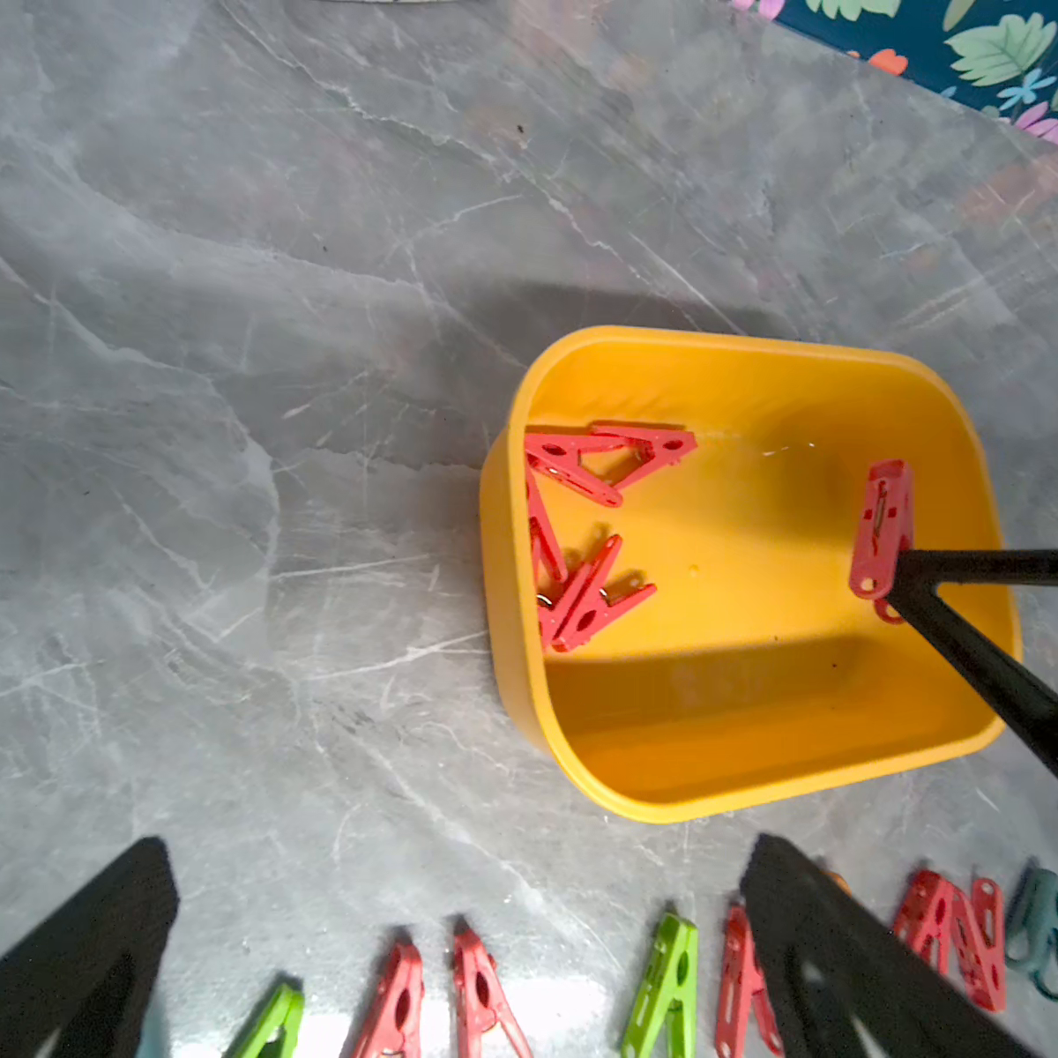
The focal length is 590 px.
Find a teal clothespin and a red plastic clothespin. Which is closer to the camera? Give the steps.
Teal clothespin: pixel (1037, 912), depth ~ 31.9 cm
Red plastic clothespin: pixel (890, 523), depth ~ 19.2 cm
Compare the depths: 19.2 < 31.9
Answer: red plastic clothespin
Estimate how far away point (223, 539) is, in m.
0.225
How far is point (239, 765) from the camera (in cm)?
21.3
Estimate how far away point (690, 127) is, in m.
0.350
